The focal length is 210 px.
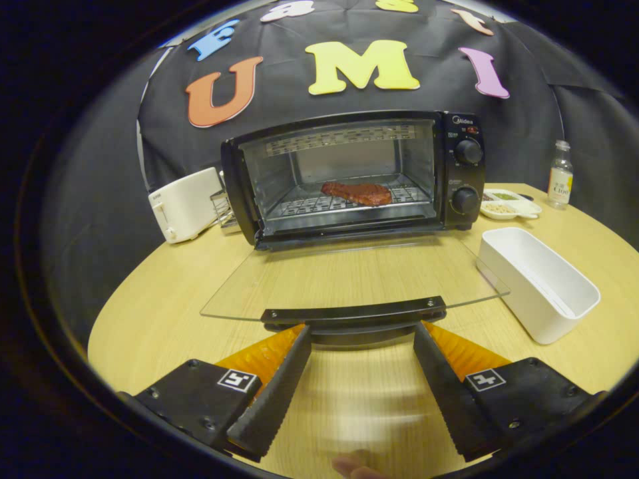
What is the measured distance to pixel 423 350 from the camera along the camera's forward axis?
0.105m

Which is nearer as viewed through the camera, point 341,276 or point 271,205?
point 341,276

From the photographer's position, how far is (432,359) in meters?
0.087

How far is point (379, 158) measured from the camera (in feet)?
1.399

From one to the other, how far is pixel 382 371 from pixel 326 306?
0.320 feet

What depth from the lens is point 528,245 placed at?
15.9 cm

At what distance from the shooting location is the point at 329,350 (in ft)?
0.518

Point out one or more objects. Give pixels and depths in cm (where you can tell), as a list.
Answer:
- bottle (560, 174)
- wire rack (332, 203)
- small divided dish (510, 204): 28.7 cm
- white toaster (186, 203): 45.3 cm
- empty white rectangular container (535, 283)
- black toaster oven (458, 173): 21.8 cm

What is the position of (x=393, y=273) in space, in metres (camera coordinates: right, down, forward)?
(0.085, 0.046, 0.238)

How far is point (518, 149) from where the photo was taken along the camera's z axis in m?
0.460

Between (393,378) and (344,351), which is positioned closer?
(393,378)

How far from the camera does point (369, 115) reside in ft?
0.685

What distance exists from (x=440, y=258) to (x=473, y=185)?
0.405ft

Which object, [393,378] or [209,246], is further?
[209,246]

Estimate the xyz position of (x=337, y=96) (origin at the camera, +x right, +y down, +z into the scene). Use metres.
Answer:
(0.022, -0.505, 0.517)

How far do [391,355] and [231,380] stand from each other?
127 mm

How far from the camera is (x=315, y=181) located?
47.1cm

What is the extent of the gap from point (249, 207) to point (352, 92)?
0.542 m
